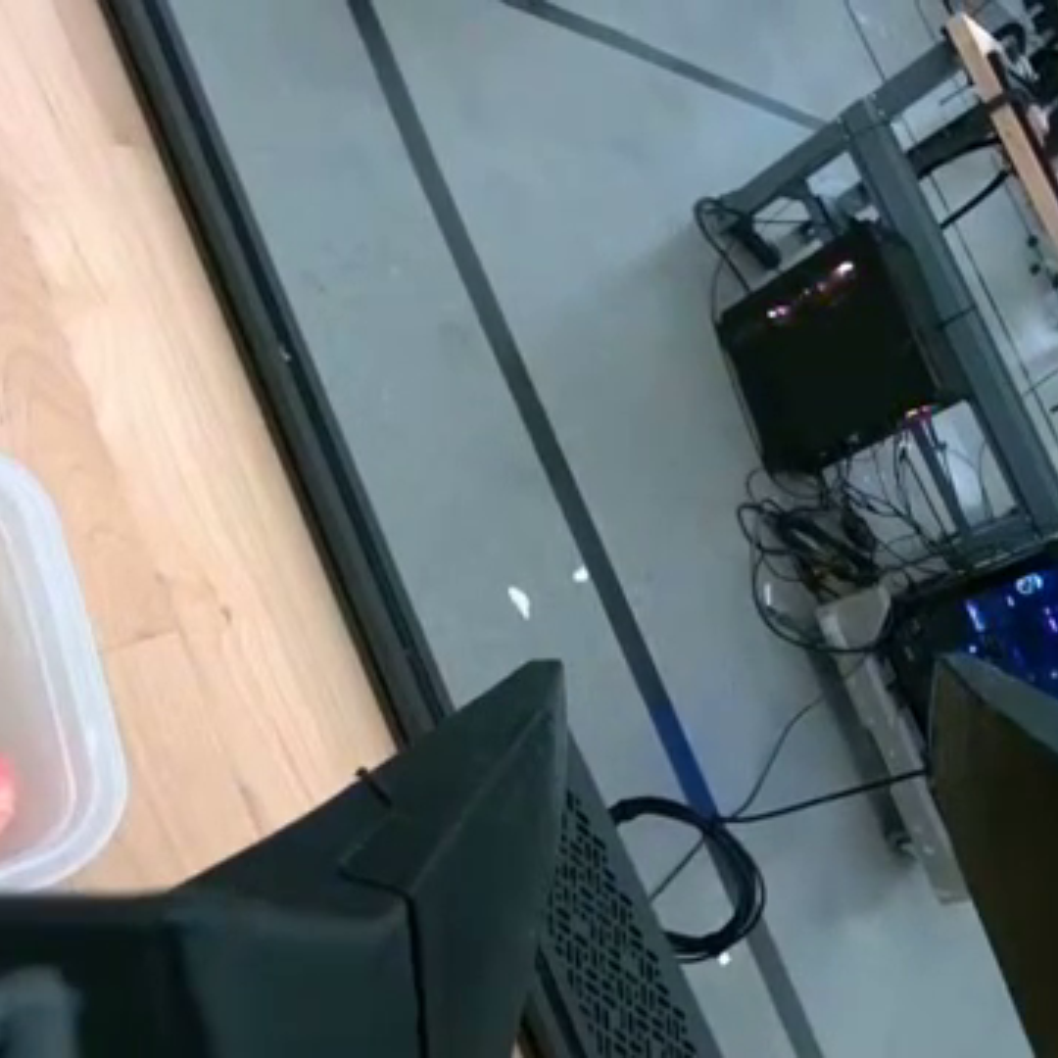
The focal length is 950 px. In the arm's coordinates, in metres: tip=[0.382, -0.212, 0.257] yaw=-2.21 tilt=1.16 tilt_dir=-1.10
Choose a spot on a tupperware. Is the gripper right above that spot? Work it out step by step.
Tupperware: at (36, 636)
Going straight down, the gripper lands at: (18, 977)
Offset right in the picture ≈ -0.037 m
Offset up in the picture ≈ 0.076 m
Picture right, in the arm's axes = (cos(yaw), sin(yaw)) = (cos(-2.21), sin(-2.21)) = (-0.597, -0.803)
Picture up, in the arm's axes = (-sin(yaw), cos(yaw)) = (0.803, -0.597)
Move = offset right × picture right + offset up × picture up = -0.037 × (-0.597, -0.803) + 0.076 × (0.803, -0.597) = (0.083, -0.016) m
New position = tip + move = (0.382, -0.212) + (0.083, -0.016) = (0.465, -0.228) m
Length of the move = √(0.083² + (-0.016)²) = 0.085 m
Lined up (within 0.02 m)? 0.085 ≥ 0.02, so no
